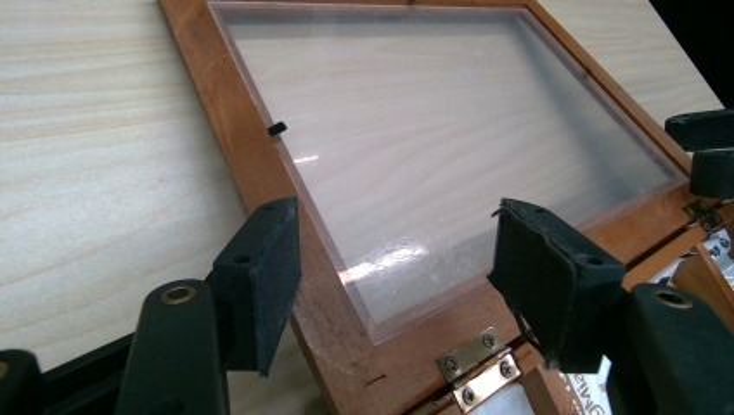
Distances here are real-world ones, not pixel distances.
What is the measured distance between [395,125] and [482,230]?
7.2cm

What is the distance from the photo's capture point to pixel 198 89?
0.437 ft

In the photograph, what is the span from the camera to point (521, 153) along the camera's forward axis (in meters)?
0.23

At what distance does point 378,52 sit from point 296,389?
0.582 feet

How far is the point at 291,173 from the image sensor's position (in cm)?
12.7

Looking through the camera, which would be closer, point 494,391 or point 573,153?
point 494,391

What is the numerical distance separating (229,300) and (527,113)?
243 millimetres

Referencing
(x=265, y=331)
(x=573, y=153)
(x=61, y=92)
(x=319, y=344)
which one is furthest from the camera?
(x=573, y=153)

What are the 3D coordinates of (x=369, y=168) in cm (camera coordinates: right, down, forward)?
(0.1, -1.9, 18.2)

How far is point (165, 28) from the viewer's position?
166 mm

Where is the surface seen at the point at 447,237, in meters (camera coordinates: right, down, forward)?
(0.040, 0.015, 0.186)

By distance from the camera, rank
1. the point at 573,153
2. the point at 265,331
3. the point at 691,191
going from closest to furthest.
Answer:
the point at 265,331 → the point at 691,191 → the point at 573,153

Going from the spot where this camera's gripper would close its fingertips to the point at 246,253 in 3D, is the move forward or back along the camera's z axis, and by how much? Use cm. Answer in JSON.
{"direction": "back", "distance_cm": 4.6}

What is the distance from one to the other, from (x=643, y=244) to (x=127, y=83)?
0.23 meters

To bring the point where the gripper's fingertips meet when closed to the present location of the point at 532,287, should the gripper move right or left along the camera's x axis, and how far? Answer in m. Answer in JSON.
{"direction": "right", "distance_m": 0.027}

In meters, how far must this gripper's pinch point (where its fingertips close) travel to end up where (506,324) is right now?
0.05

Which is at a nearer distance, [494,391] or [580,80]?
[494,391]

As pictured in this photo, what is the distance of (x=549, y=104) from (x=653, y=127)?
0.07 metres

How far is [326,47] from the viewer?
200mm

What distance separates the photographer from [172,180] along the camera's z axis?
0.469 feet

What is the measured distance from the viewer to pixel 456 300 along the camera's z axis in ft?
0.40

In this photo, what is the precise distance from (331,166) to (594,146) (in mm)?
210

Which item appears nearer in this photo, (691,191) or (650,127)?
(691,191)

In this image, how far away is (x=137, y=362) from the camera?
4.9cm

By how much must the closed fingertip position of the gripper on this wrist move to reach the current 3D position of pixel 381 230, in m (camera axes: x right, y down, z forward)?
(-0.003, 0.003, 0.059)

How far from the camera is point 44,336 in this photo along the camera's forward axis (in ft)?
0.37

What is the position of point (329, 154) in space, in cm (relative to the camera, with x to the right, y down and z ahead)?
(-1.7, -2.5, 17.6)
